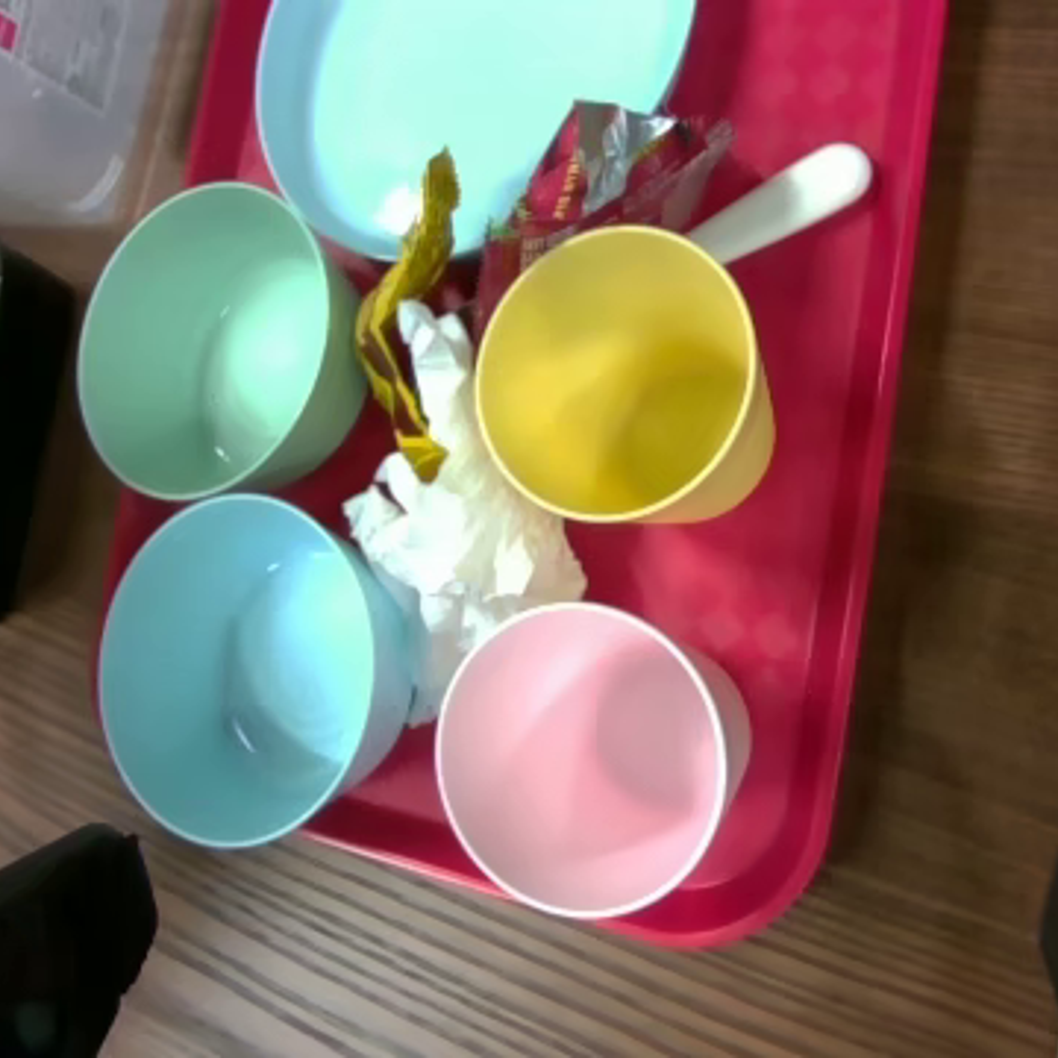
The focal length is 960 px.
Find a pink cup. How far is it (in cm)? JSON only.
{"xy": [592, 718], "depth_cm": 30.6}
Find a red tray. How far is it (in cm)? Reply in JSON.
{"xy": [815, 72], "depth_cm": 32.0}
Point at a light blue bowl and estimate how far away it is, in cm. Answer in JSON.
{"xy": [254, 642], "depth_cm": 37.6}
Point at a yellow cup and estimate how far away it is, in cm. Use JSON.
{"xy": [627, 407], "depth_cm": 31.1}
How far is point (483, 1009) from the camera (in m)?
0.327
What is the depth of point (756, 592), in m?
0.306
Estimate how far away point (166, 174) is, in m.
0.433
